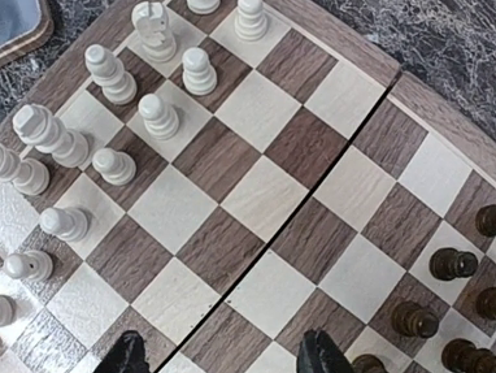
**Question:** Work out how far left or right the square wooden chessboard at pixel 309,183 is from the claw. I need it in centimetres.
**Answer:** 3.9 centimeters to the right.

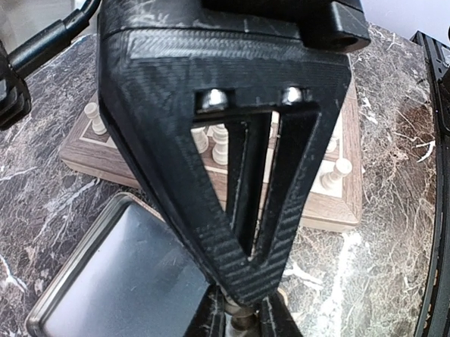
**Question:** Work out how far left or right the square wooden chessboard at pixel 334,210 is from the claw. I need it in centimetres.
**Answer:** 7.7 centimeters to the right.

